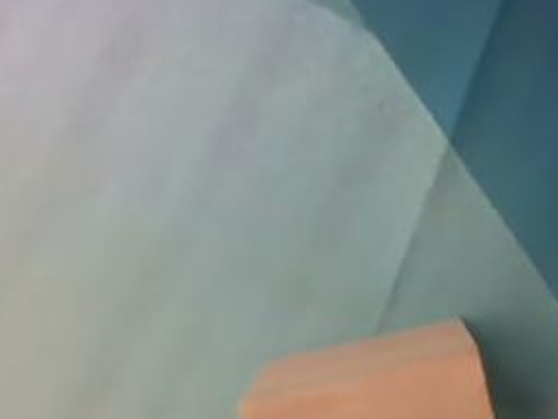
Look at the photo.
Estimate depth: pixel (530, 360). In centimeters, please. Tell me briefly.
Pixel (530, 360) lies at roughly 29.2 centimeters from the camera.
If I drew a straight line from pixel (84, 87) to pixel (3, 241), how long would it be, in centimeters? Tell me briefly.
The direct distance between pixel (84, 87) and pixel (3, 241) works out to 5.1 centimeters.
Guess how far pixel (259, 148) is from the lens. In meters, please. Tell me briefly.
The camera sees pixel (259, 148) at a depth of 0.298 meters.
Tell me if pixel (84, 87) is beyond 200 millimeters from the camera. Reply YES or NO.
YES
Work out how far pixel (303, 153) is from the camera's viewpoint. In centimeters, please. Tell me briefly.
The z-distance from the camera to pixel (303, 153) is 29.6 centimeters.
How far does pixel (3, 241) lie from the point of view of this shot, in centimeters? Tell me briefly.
The camera is separated from pixel (3, 241) by 30.6 centimeters.
